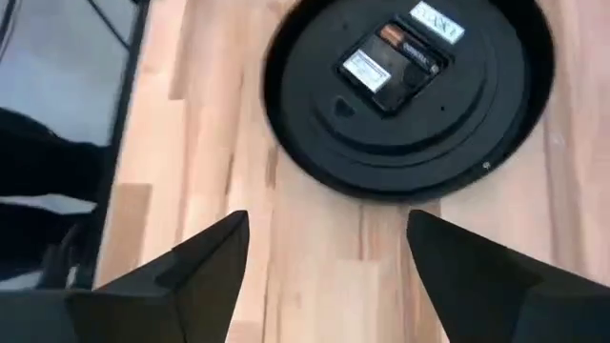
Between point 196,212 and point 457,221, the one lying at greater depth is point 196,212.
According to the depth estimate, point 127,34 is 36.7 cm from the camera.
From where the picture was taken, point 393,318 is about 21.7 cm away.
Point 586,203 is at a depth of 19.8 cm.
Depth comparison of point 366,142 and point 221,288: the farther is point 366,142.
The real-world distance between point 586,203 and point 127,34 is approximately 46.6 cm.
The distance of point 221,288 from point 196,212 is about 22.0 cm.
